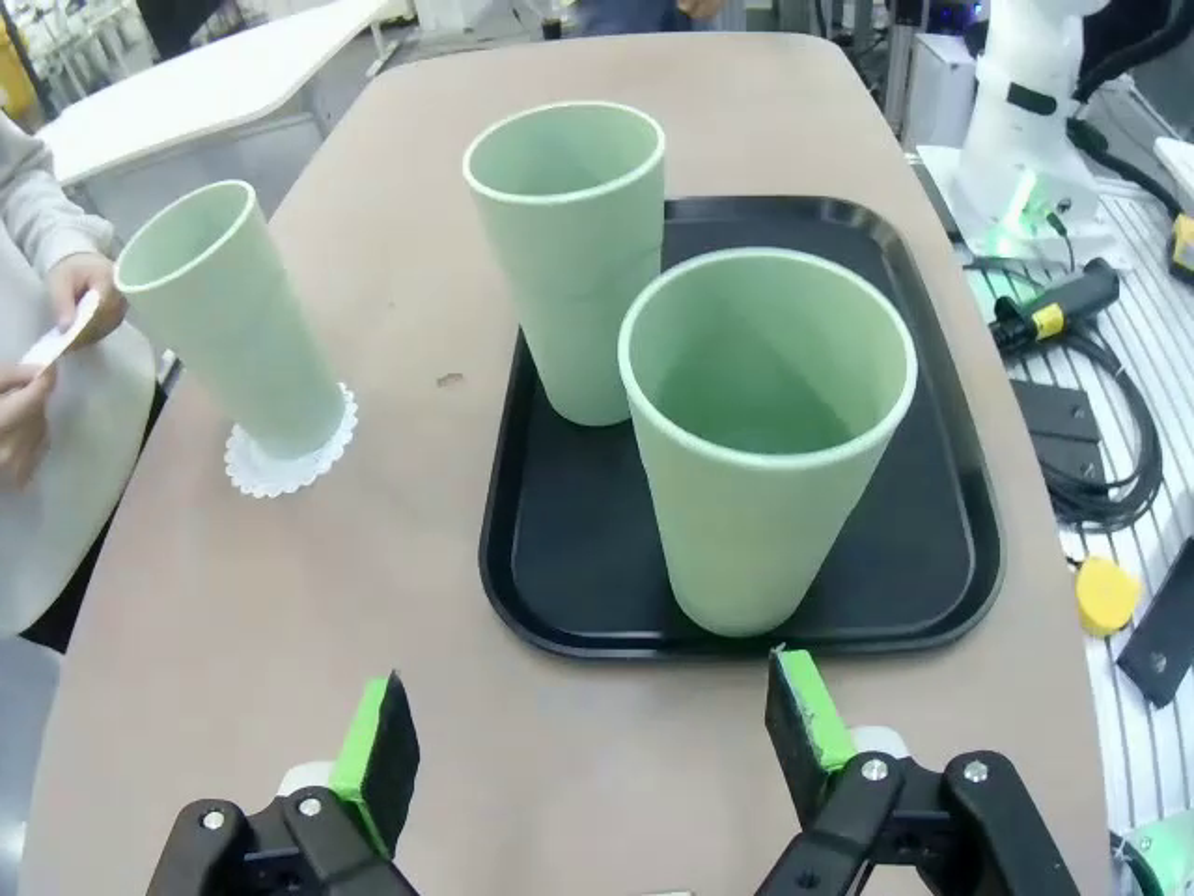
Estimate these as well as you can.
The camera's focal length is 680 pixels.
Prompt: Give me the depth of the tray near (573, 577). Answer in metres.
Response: 0.327 m

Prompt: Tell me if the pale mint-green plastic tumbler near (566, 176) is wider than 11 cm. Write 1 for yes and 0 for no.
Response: 0

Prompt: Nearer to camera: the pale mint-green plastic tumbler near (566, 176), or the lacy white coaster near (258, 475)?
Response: The pale mint-green plastic tumbler

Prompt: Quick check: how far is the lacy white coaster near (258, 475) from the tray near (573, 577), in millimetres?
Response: 216 mm

